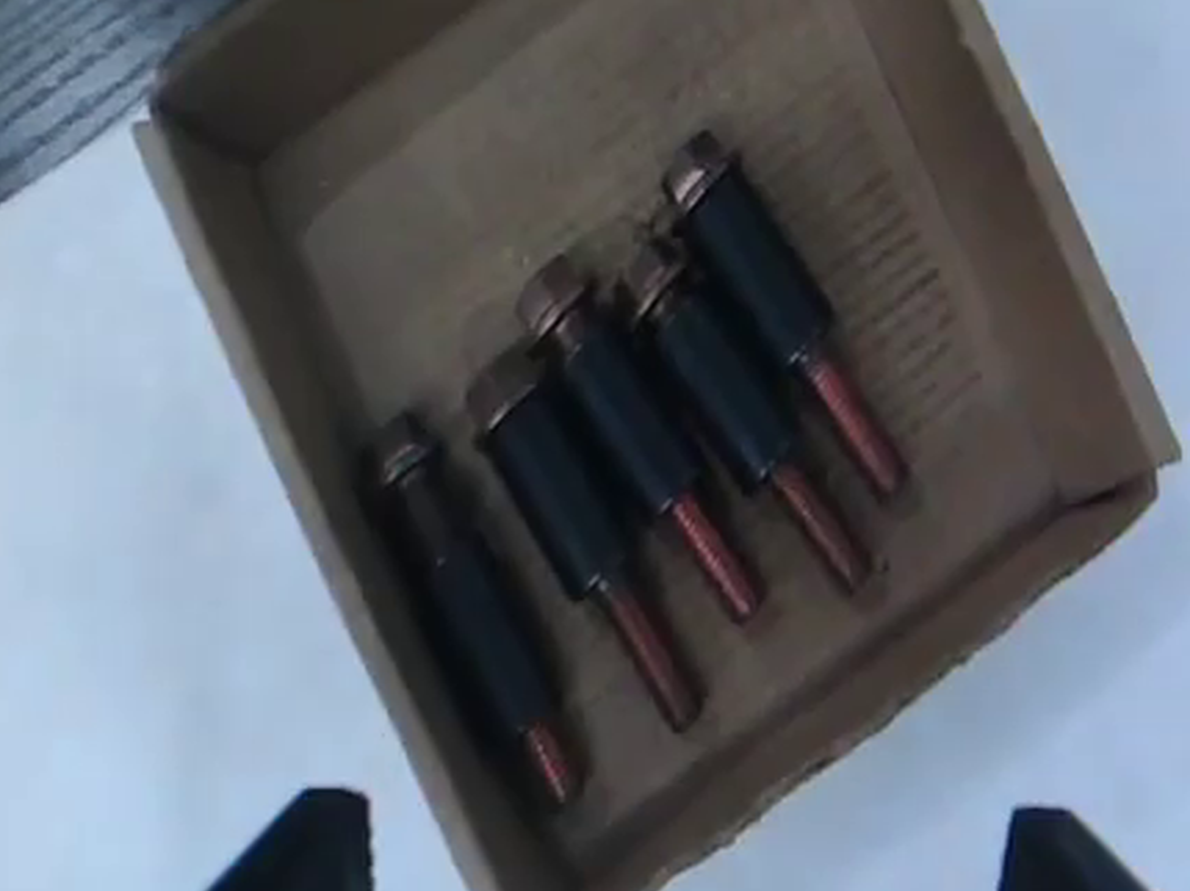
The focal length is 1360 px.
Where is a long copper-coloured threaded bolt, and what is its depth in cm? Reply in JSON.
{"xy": [812, 507], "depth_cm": 28.2}
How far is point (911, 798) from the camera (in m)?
0.286
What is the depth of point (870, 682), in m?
0.279
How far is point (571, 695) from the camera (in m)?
0.294
